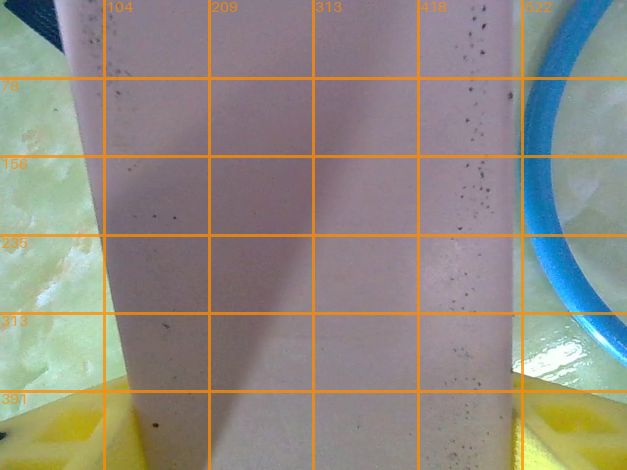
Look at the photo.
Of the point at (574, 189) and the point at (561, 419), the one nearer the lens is the point at (561, 419).
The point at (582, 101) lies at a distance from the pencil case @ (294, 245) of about 10 cm.
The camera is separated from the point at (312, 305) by 6 cm.
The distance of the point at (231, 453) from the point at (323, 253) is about 4 cm.
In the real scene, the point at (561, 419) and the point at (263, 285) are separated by 6 cm, point to point.
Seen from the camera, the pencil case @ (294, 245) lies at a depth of 6 cm.
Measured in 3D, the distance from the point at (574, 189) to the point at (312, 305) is 10 cm.
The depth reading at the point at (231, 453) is 7 cm.
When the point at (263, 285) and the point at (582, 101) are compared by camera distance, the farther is the point at (582, 101).
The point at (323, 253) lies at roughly 6 cm from the camera.
